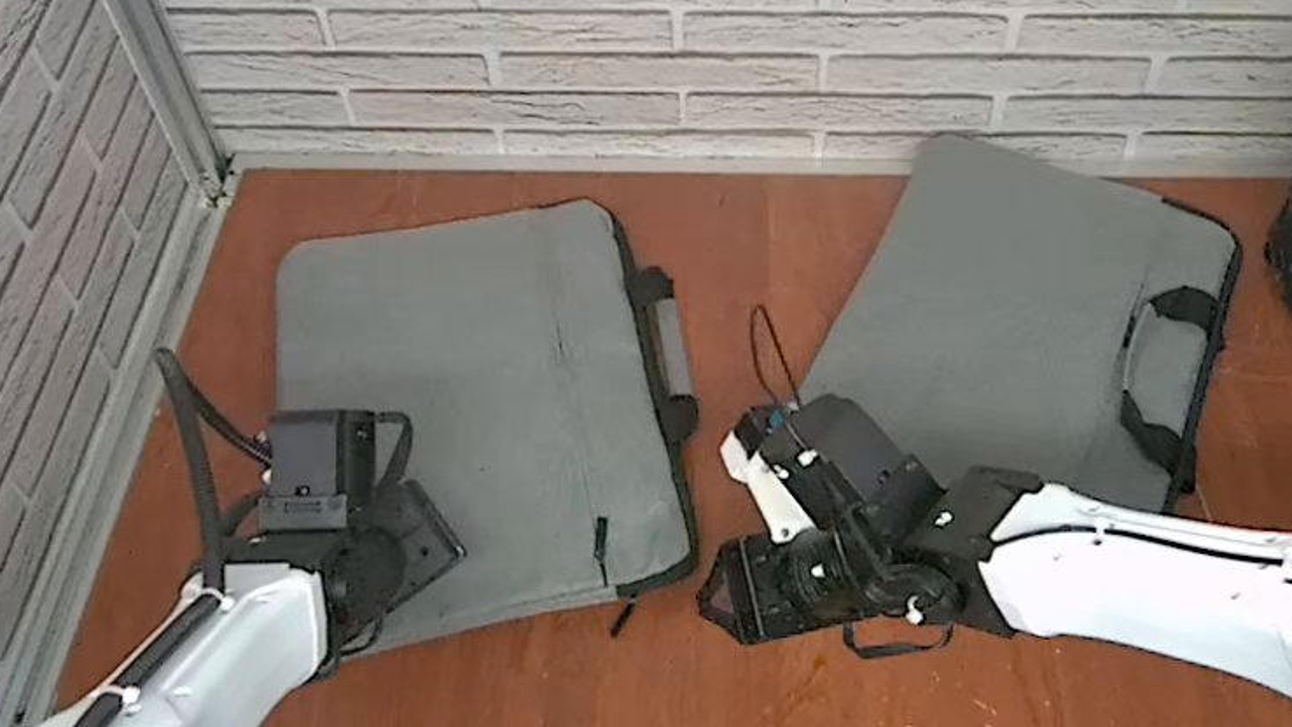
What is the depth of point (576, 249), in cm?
112.8
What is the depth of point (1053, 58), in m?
1.182
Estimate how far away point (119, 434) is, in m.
1.098
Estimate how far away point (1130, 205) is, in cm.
117.8
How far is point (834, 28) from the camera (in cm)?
115.7
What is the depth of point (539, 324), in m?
1.067
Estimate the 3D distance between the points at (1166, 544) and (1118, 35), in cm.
70.1
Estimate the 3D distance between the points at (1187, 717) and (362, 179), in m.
0.878
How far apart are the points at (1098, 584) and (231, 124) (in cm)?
98.6
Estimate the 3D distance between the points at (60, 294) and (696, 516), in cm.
54.2
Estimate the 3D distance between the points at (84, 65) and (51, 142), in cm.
8.6
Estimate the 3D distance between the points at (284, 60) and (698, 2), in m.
0.392
